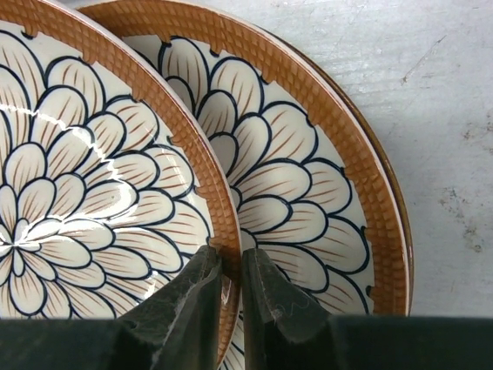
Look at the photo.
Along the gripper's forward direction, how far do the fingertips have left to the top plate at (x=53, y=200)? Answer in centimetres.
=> Approx. 2.6 cm.
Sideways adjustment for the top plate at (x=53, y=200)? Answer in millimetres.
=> Maybe 78 mm left.
